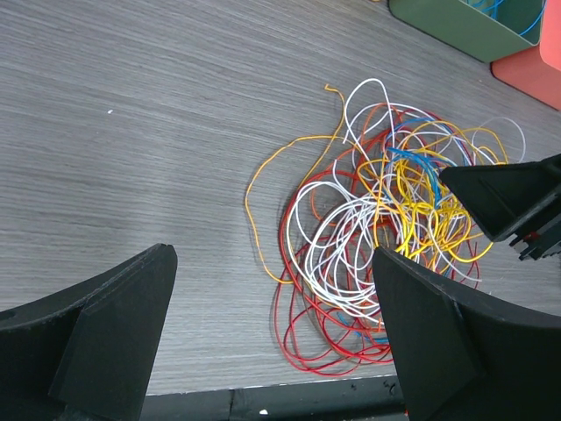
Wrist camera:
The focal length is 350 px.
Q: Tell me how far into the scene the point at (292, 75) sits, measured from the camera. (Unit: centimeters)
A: 32.4cm.
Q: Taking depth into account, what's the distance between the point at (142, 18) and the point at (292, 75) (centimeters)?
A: 13.4cm.
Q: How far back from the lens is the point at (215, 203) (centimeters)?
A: 29.3cm.
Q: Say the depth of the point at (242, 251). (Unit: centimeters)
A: 30.3cm.
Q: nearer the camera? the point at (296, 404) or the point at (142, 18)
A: The point at (142, 18).
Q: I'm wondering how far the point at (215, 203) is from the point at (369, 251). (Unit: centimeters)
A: 17.0cm.
